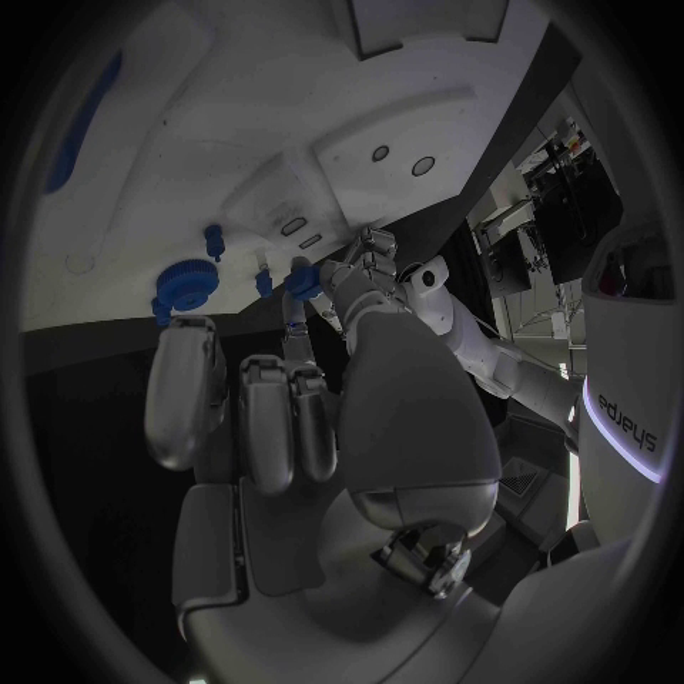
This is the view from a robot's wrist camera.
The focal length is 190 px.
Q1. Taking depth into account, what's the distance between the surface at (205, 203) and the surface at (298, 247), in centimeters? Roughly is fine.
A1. About 11 centimeters

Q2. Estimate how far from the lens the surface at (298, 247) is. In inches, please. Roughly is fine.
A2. About 8 inches

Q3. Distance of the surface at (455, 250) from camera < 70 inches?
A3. Yes

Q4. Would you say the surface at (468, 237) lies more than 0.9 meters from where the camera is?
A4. Yes

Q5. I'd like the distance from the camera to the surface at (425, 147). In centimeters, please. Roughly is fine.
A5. About 11 centimeters

